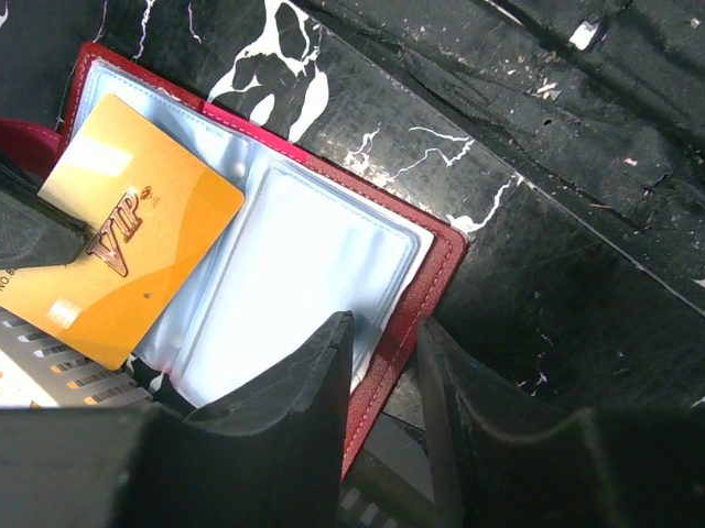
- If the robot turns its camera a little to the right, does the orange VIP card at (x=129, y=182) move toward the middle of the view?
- No.
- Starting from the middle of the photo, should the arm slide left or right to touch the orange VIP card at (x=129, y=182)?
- Left.
